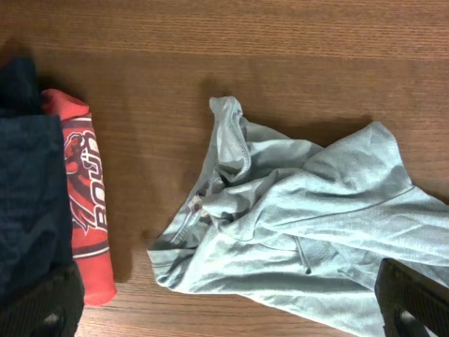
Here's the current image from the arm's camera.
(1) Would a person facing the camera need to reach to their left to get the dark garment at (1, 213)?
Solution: No.
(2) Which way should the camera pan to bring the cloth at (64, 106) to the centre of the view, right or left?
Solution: Left.
